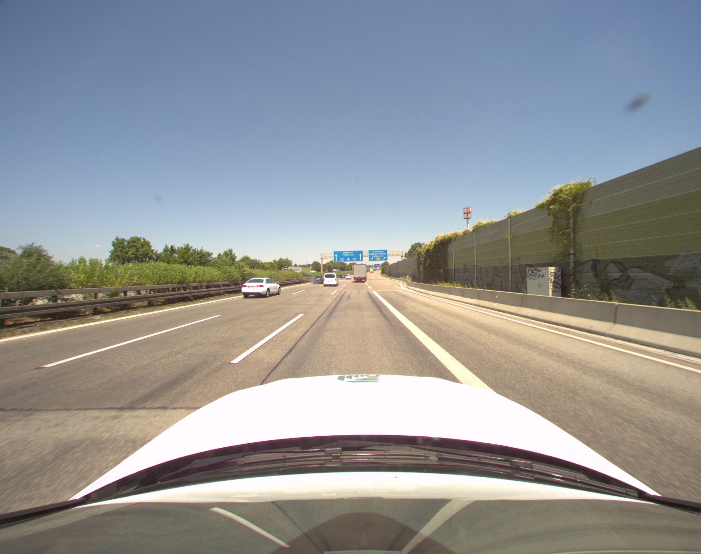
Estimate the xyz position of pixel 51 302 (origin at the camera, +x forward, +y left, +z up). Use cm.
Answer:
(923, 1068, -92)

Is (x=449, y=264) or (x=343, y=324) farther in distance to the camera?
(x=449, y=264)

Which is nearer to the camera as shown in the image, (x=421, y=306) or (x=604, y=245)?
(x=604, y=245)

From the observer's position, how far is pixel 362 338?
6.48 metres

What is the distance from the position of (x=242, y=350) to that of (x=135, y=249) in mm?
45128

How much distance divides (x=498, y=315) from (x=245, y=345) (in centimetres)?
882

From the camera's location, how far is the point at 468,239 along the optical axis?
1904 cm

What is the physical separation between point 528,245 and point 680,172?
19.9ft

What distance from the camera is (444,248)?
78.2 feet

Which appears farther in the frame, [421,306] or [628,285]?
[421,306]

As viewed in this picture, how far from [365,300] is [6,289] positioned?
14.2 m

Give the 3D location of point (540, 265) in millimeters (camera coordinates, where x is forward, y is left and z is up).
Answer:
(11838, -8361, 426)

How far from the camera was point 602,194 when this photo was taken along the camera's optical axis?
28.8 ft

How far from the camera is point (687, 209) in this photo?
21.5 ft

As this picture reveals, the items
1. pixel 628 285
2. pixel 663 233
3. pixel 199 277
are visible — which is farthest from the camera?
pixel 199 277

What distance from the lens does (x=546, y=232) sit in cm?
1140

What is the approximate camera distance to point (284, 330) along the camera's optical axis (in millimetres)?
7548

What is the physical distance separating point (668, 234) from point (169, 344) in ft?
42.8

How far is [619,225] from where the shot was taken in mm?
8264

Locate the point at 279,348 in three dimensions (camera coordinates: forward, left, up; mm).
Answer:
(5709, 1660, -1560)

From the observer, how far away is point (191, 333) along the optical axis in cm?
730

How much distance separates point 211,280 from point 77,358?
13946 mm

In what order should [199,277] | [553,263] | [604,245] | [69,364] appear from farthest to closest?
[199,277] > [553,263] > [604,245] > [69,364]
